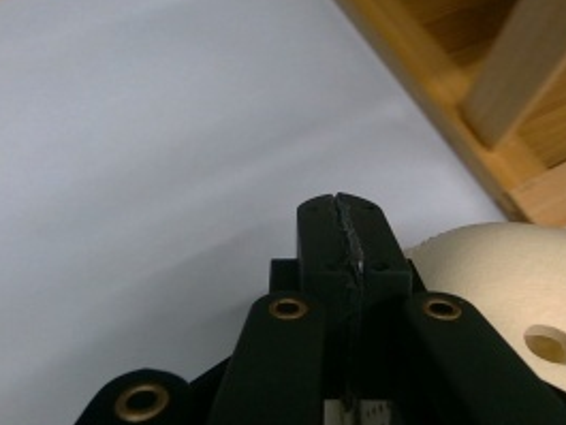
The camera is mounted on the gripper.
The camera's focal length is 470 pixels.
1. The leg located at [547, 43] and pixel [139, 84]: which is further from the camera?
Looks like pixel [139, 84].
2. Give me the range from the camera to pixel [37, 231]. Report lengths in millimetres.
Looks like 158 mm.
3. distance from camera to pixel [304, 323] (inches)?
Roughly 2.7 in from the viewpoint.
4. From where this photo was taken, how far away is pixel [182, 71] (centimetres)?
18.8 cm.
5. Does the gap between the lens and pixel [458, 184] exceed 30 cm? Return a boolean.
false
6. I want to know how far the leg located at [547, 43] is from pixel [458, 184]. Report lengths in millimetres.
My estimate is 57 mm.
